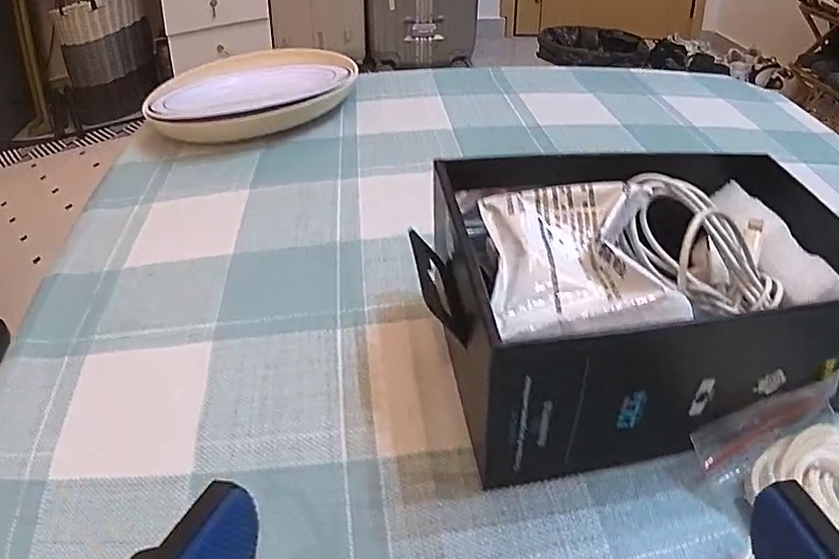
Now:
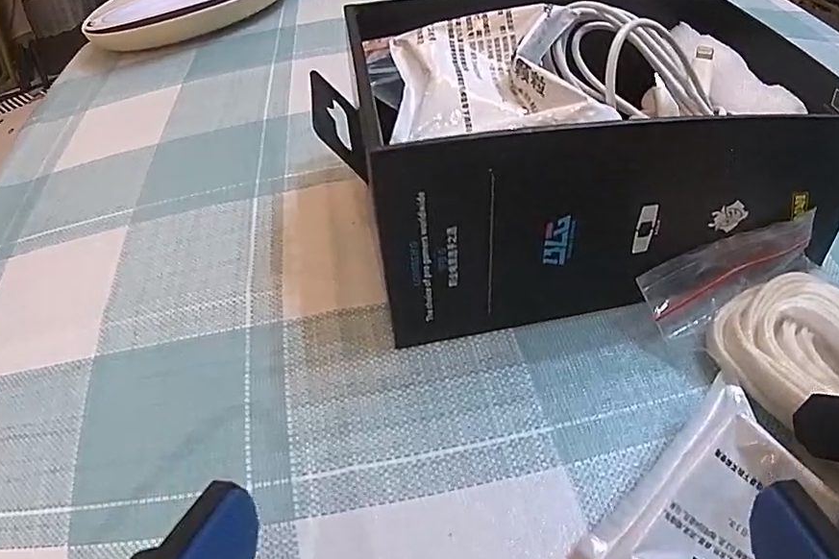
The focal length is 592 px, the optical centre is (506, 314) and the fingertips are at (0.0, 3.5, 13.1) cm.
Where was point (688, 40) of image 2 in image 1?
[740, 207]
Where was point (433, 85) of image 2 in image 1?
[526, 259]
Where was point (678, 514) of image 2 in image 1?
out of view
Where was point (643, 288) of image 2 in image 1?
[695, 443]
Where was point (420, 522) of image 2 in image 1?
out of view
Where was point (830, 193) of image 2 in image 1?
out of view
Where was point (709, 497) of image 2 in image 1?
out of view
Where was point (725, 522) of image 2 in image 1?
out of view
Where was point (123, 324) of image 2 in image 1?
[219, 444]
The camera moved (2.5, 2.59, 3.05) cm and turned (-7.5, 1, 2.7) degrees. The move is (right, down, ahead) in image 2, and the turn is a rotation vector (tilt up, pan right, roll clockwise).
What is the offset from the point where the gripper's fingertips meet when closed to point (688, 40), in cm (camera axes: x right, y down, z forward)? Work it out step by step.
Same point in image 1: (740, 207)
Lens distortion: too large to triangulate
Depth ~ 23.1 cm
Right of the camera ~ 8.0 cm
Down from the camera ~ -12.0 cm
From the fingertips = (right, down, depth) - fingertips = (8.0, -12.0, 23.1) - (0.0, 3.5, 13.1) = (8.0, -15.5, 10.0) cm
Between the fingers? no
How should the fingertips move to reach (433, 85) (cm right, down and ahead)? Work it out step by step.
Same point in image 1: (526, 259)
Lens distortion: too large to triangulate
Depth ~ 17.8 cm
Right of the camera ~ -2.3 cm
Down from the camera ~ -7.3 cm
From the fingertips = (right, down, depth) - fingertips = (-2.3, -7.3, 17.8) - (0.0, 3.5, 13.1) = (-2.3, -10.8, 4.7) cm
Between the fingers? no
